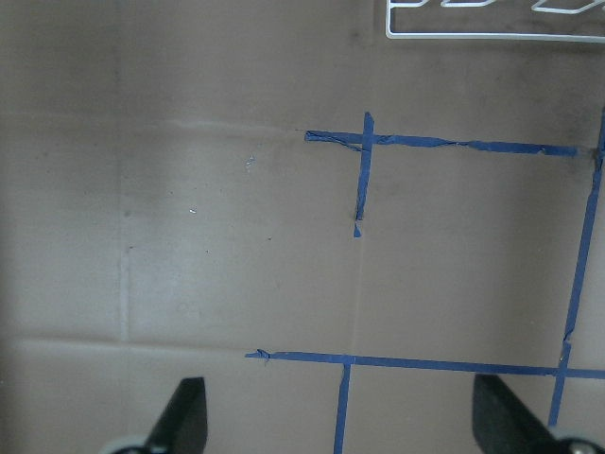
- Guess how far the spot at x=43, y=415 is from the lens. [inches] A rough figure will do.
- Approximately 20 inches.
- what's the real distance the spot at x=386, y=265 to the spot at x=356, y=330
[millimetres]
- Approximately 80 millimetres.
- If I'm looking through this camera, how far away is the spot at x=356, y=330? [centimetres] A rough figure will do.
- Approximately 48 centimetres.
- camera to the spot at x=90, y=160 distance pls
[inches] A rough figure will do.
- Approximately 18 inches.
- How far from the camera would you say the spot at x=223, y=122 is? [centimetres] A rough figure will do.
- Approximately 45 centimetres.
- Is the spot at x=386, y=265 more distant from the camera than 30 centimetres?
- Yep.
